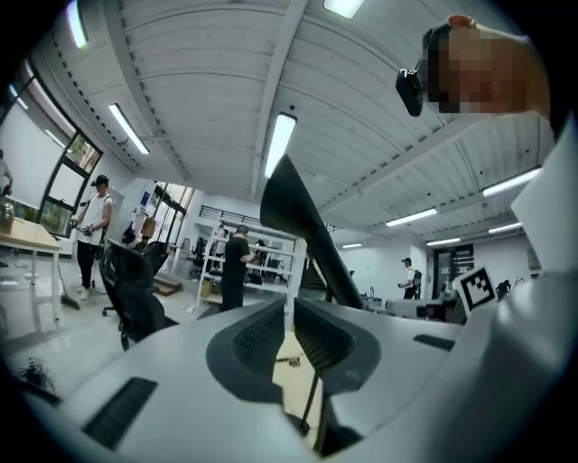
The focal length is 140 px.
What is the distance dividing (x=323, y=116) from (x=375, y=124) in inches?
25.82

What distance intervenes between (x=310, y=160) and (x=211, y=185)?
2695 mm

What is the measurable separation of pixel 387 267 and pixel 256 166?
5.297 m

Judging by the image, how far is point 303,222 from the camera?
9.01 inches

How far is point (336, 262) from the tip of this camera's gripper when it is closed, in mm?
138

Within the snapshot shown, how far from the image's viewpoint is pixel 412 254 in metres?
3.717

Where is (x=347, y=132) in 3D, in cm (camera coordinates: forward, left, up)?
(150.6, -78.3, 132.0)

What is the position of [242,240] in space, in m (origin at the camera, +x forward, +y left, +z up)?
(1.779, 0.617, -0.128)

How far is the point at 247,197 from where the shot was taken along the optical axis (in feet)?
11.760

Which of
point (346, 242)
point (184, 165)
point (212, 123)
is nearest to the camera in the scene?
point (212, 123)

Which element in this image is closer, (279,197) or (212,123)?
(279,197)

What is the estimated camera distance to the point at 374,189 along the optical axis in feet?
8.356

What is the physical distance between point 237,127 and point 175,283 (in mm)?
3388

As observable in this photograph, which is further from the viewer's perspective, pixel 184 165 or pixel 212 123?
pixel 184 165

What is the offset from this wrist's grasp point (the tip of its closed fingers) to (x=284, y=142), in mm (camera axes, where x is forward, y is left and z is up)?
(1360, 61, 1122)

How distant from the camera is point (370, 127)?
133.7 cm

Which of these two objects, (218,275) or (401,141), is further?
(218,275)

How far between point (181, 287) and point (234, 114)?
11.937 ft

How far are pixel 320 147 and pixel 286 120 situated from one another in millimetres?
872

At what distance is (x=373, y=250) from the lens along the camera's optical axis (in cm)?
491.9

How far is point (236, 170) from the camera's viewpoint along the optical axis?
2756 mm

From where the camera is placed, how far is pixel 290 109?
1.336 metres

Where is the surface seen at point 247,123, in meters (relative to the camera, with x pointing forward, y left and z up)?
(1.590, 0.584, 1.525)

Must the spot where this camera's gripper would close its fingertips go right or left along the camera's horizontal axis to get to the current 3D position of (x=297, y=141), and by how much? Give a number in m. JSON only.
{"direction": "right", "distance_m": 0.128}

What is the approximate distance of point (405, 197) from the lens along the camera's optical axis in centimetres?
247.5

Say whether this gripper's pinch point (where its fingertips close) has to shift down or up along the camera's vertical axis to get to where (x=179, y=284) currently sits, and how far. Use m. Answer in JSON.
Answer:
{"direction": "down", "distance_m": 1.183}

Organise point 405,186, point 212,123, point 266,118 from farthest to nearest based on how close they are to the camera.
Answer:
point 405,186 → point 212,123 → point 266,118
